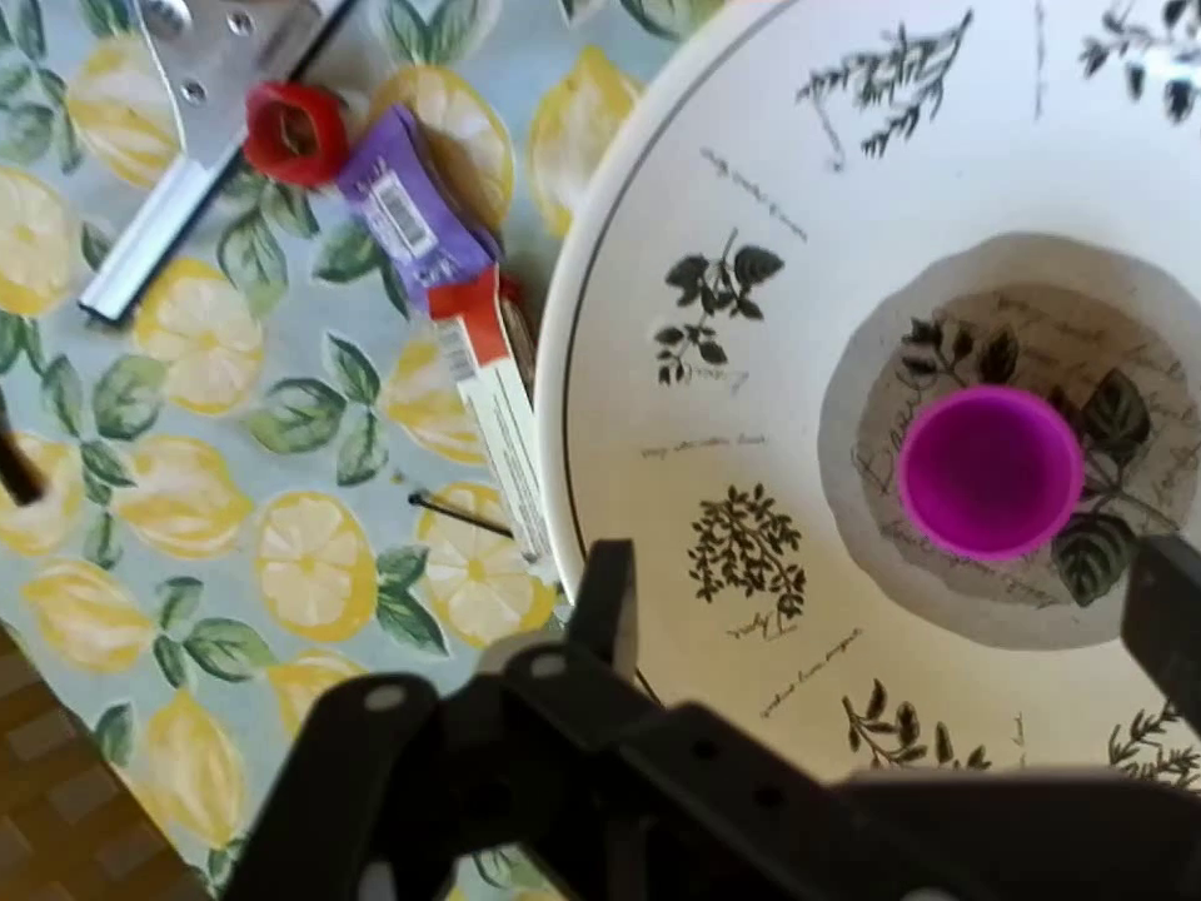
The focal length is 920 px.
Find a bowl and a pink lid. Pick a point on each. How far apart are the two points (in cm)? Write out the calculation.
Bowl: pixel (783, 413), depth ≈ 35.3 cm
Pink lid: pixel (990, 473), depth ≈ 32.4 cm
Offset across the image ≈ 7.4 cm
Depth offset = 35.3 − 32.4 = 2.9 cm
Straight-line distance = √(offset across the image² + depth offset²) = √(7.4² + 2.9²) = 7.9 cm
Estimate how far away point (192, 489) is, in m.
0.472
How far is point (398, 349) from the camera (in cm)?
41.7
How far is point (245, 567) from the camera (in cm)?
47.4
